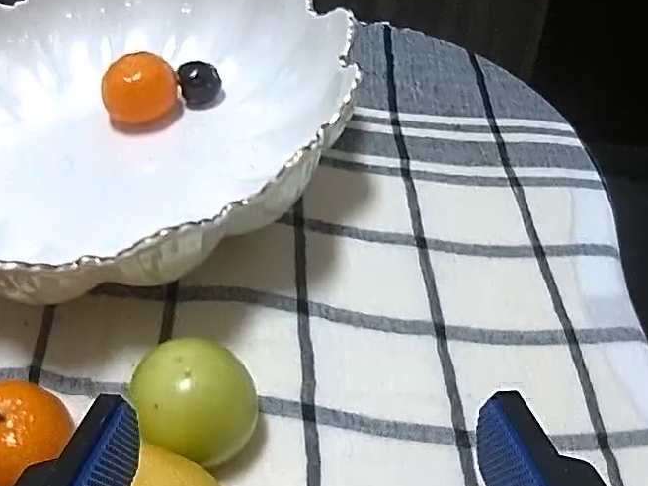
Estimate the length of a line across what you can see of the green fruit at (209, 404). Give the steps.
True size ~ 4.8 cm
Opposite edges: (133, 372), (257, 425)
Apparent size = sqrt((257 - 133)**2 + (425 - 372)**2) = 135 px
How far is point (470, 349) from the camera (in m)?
0.259
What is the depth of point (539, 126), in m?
0.377
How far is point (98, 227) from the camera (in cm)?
29.5
